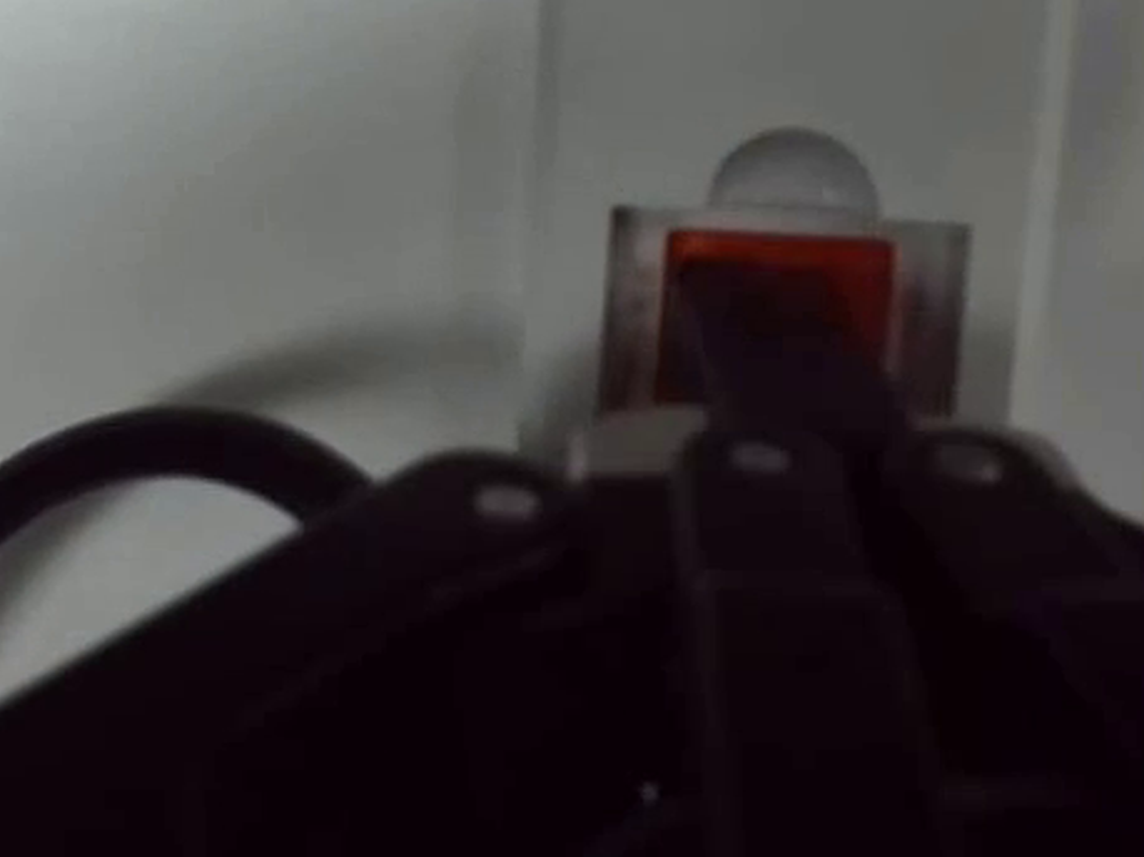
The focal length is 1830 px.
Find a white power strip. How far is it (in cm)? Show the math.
Pixel: (793, 75)
Endpoints: (535, 180), (1053, 195)
Apparent span = √((1053 - 535)² + (195 - 180)²) = 518 px
True span ≈ 4.8 cm
Distance from the camera = focal length · true span / apparent span = 1830 · 4.8 / 518 = 17.0 cm
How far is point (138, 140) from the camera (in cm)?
21.2
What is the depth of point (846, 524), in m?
0.119
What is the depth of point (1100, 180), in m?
0.204
